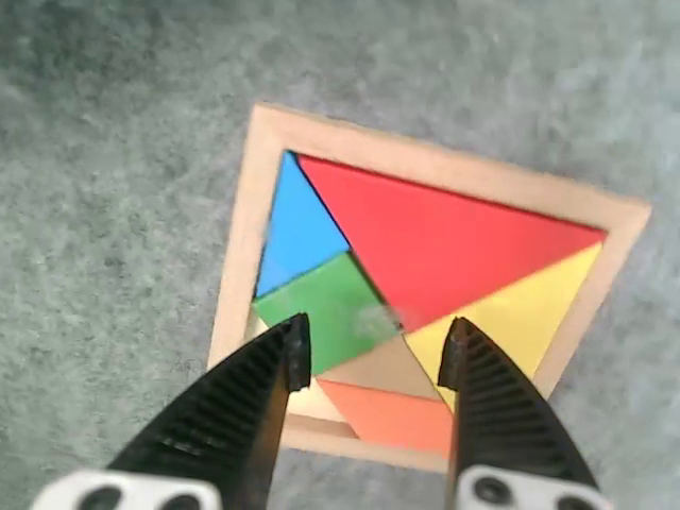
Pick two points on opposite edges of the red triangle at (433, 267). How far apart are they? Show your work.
Actual size ~ 4.7 cm
Endpoints: (418, 327), (452, 193)
Size in pixels = sqrt((452 - 418)**2 + (327 - 193)**2) = 138 px
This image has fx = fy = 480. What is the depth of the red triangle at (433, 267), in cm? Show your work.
Depth = focal length * actual size / size in pixels = 480 * 4.7 / 138 = 16.3 cm
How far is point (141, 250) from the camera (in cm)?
15.8
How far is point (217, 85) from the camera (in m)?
0.14
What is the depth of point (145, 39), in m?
0.13
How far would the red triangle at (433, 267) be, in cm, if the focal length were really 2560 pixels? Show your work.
Depth = focal length * actual size / size in pixels = 2560 * 4.7 / 138 = 87.2 cm
